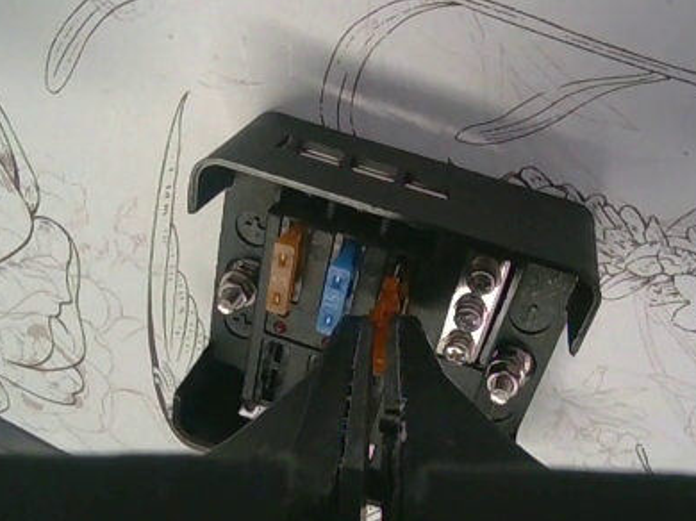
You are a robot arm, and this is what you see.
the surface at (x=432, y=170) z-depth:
16 cm
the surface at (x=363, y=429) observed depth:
9 cm
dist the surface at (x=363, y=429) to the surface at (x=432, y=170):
9 cm
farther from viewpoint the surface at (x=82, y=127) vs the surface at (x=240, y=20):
the surface at (x=82, y=127)
